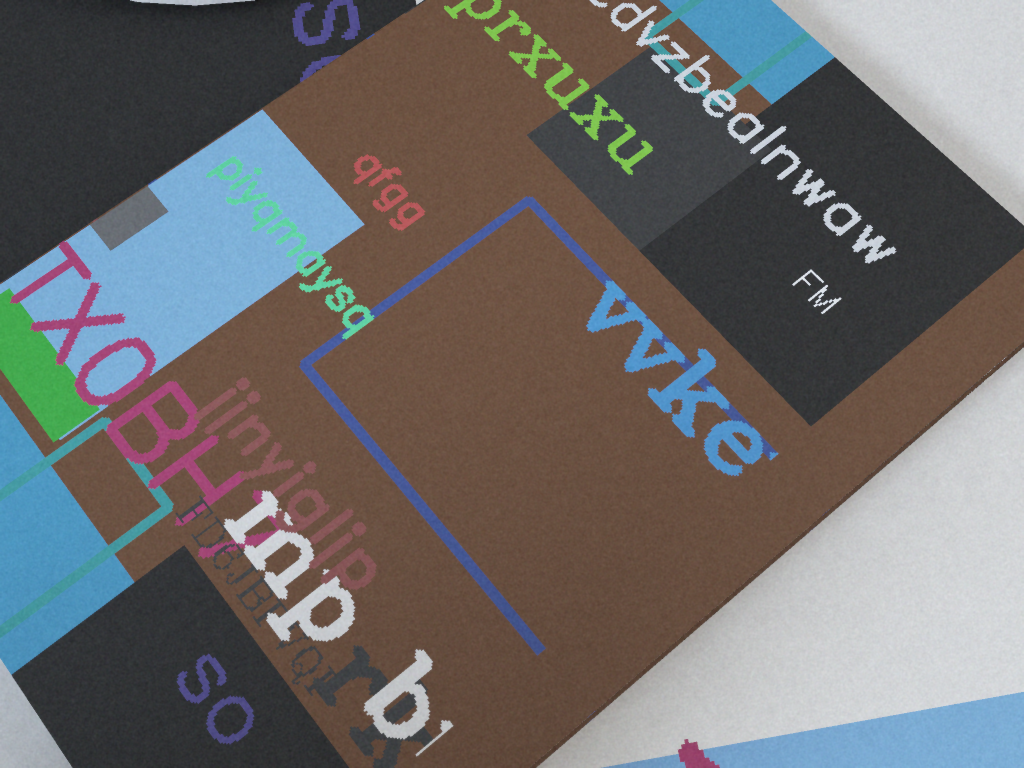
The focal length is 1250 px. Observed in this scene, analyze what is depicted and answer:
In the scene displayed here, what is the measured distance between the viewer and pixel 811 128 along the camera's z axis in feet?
0.791

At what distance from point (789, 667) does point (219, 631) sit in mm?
96

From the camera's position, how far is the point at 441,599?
0.208 m

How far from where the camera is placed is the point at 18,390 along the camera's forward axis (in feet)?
0.734

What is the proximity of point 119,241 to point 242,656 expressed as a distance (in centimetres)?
8.2

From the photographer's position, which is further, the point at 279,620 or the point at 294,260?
the point at 294,260

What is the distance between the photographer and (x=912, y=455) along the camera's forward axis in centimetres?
22.8

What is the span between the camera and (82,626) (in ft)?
0.682

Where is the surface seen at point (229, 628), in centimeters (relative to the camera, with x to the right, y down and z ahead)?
(-4.7, 4.0, 20.7)

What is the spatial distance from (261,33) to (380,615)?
13.0cm

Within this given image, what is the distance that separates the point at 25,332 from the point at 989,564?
17.7cm

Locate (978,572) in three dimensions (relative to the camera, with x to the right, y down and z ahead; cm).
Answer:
(8.2, 3.3, 22.0)

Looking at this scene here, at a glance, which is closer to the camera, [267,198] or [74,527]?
[74,527]

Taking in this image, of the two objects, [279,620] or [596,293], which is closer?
[279,620]

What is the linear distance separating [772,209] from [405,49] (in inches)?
3.12

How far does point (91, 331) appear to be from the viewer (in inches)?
8.97

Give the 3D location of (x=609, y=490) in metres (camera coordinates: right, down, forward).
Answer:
(0.017, 0.018, 0.215)

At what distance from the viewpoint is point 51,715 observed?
20.3 cm

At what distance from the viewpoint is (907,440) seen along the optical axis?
217 mm

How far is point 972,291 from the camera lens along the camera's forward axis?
0.228 metres

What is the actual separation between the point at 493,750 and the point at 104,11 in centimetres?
17.6
